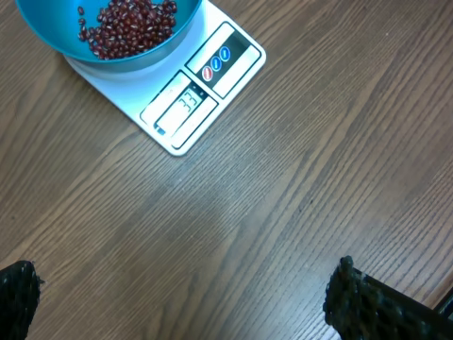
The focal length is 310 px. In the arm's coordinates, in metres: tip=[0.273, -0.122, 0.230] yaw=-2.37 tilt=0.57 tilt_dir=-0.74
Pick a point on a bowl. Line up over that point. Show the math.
Bowl: at (74, 42)
Spot straight below the gripper: (195, 227)
Error right in the picture ≈ -0.121 m
Error up in the picture ≈ 0.185 m
Picture right, in the arm's axes = (cos(yaw), sin(yaw)) = (cos(-2.37), sin(-2.37)) = (-0.717, -0.697)
Picture up, in the arm's axes = (-sin(yaw), cos(yaw)) = (0.697, -0.717)
Move = error right × picture right + error up × picture up = -0.121 × (-0.717, -0.697) + 0.185 × (0.697, -0.717) = (0.216, -0.048) m
Target = tip + move = (0.273, -0.122) + (0.216, -0.048) = (0.489, -0.170) m
Length of the move = √(0.216² + (-0.048)²) = 0.221 m
Lined up before the move (within 0.02 m)? 0.221 ≥ 0.02, so no
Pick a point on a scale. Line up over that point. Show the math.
Scale: at (201, 90)
Spot straight below the gripper: (195, 227)
Error right in the picture ≈ 0.006 m
Error up in the picture ≈ 0.146 m
Picture right, in the arm's axes = (cos(yaw), sin(yaw)) = (cos(-2.37), sin(-2.37)) = (-0.717, -0.697)
Picture up, in the arm's axes = (-sin(yaw), cos(yaw)) = (0.697, -0.717)
Move = error right × picture right + error up × picture up = 0.006 × (-0.717, -0.697) + 0.146 × (0.697, -0.717) = (0.097, -0.109) m
Target = tip + move = (0.273, -0.122) + (0.097, -0.109) = (0.370, -0.231) m
Length of the move = √(0.097² + (-0.109)²) = 0.146 m
Lined up before the move (within 0.02 m)? 0.146 ≥ 0.02, so no
